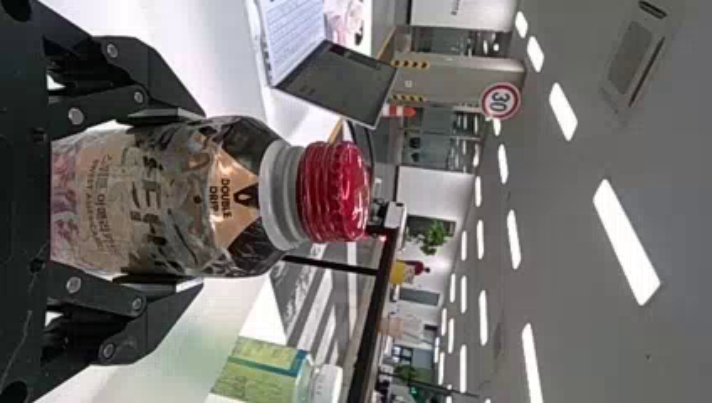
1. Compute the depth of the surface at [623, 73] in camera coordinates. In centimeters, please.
Roughly 326.1 centimeters from the viewpoint.
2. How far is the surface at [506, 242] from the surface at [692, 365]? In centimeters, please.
439.7 centimeters or so.
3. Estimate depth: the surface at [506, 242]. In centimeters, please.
655.9 centimeters from the camera.
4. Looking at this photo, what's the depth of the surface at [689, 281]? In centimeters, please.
Depth: 230.3 centimeters.
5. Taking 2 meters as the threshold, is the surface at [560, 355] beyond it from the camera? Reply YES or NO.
YES
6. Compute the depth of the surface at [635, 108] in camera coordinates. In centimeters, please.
Close to 303.6 centimeters.
